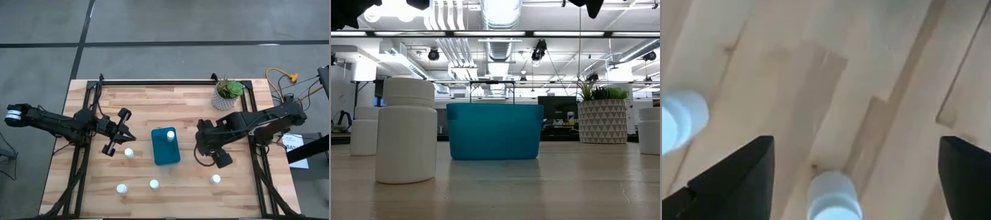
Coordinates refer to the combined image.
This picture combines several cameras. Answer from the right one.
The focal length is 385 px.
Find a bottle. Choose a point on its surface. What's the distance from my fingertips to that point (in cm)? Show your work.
Where the fingertips would meet: pixel (867, 157), depth ≈ 10.9 cm
Bottle: pixel (837, 215), depth ≈ 25.6 cm
Forward = object depth - fingertip depth = 25.6 - 10.9 = 14.7 cm
Right of the fingertips ≈ -0.6 cm
Down from the fingertips ≈ 6.4 cm
Total distance = √(forward² + right² + down²) = √(14.7² + (-0.6)² + 6.4²) = 16.0 cm
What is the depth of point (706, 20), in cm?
30.7
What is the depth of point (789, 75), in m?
0.315
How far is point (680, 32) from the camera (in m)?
0.308
